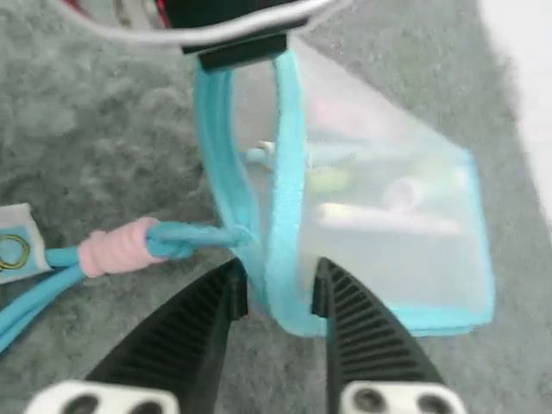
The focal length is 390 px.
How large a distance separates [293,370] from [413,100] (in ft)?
0.739

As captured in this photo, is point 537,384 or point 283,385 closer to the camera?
point 283,385

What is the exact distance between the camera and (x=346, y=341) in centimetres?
9.3

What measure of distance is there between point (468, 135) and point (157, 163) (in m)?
0.279

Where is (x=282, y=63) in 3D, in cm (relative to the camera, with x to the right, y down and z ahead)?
(0.4, -4.8, 13.4)

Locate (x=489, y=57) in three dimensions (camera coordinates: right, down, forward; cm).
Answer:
(21.6, -14.4, 39.0)

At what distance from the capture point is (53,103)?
16.5cm

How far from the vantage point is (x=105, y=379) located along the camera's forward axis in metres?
0.077

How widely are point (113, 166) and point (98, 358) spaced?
81 millimetres

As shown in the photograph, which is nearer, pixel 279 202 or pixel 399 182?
pixel 279 202

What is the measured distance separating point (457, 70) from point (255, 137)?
8.68 inches

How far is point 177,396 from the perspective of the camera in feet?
0.256

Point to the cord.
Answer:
(185,241)

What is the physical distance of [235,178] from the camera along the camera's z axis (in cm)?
14.7

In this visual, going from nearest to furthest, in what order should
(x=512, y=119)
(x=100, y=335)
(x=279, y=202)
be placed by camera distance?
(x=279, y=202), (x=100, y=335), (x=512, y=119)

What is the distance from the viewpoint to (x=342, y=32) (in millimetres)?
303

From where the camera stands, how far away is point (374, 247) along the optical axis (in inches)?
9.67

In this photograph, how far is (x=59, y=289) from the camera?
0.152 metres
